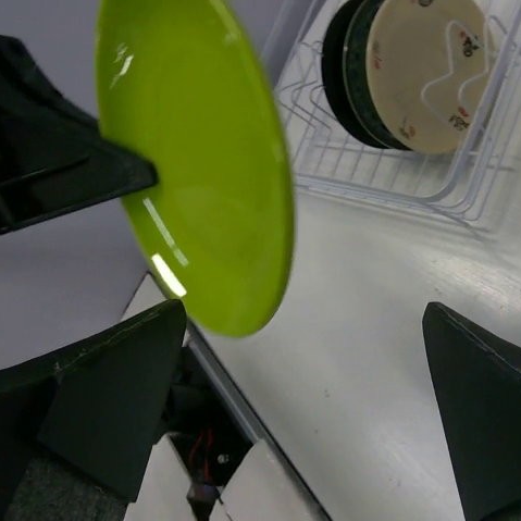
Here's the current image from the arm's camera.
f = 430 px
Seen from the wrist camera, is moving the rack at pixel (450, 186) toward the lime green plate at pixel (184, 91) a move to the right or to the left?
Left
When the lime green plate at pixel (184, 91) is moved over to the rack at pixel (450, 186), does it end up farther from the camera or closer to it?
Farther
